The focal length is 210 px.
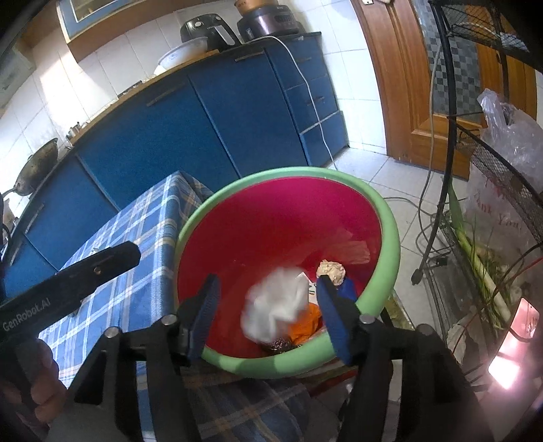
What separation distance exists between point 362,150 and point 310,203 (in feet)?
3.680

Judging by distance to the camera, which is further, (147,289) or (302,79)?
(302,79)

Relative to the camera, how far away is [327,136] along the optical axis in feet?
3.561

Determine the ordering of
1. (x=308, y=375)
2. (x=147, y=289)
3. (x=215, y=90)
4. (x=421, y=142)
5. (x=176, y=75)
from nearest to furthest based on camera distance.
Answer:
(x=147, y=289)
(x=308, y=375)
(x=176, y=75)
(x=215, y=90)
(x=421, y=142)

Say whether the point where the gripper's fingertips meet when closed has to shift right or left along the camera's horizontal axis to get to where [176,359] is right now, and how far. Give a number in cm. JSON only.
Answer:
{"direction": "left", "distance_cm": 3.6}

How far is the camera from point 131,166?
0.566 meters

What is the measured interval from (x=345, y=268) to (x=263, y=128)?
2.333 feet

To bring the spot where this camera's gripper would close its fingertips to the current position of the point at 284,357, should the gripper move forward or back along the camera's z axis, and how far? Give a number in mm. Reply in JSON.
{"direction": "back", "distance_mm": 20}

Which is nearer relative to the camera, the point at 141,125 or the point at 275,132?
the point at 141,125

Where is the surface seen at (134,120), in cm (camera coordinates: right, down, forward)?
(-43.7, -34.0, 51.0)

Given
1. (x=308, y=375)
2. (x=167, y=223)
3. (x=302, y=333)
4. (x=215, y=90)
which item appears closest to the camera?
(x=167, y=223)

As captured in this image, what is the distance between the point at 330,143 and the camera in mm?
1123

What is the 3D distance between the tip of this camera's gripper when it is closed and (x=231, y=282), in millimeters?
198

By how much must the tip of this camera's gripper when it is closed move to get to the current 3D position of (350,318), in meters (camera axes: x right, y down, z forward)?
(0.034, 0.003, -0.051)

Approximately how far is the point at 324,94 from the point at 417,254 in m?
0.934

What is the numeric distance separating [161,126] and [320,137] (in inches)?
32.20

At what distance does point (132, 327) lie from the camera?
5.62 inches

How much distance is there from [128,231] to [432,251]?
2.807ft

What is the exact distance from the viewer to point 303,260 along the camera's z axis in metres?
0.381

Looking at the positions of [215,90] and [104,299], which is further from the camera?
[215,90]

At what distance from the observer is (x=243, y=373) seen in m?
0.114

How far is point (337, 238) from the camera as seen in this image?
1.017 feet

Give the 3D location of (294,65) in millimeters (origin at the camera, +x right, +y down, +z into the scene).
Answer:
(120, -766, 779)

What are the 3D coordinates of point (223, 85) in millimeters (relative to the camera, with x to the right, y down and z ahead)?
(-173, -526, 645)

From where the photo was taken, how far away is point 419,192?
2.573 ft

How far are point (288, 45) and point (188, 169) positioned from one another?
74.7cm

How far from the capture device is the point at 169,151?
0.634m
